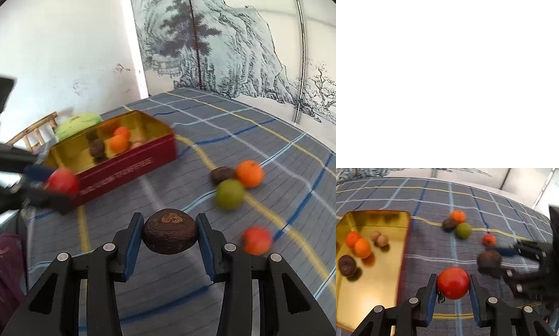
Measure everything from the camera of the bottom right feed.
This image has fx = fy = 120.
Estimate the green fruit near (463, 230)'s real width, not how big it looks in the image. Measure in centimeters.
It's about 3.8 cm across.
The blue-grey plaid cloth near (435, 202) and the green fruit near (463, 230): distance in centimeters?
They're about 17.7 cm apart.
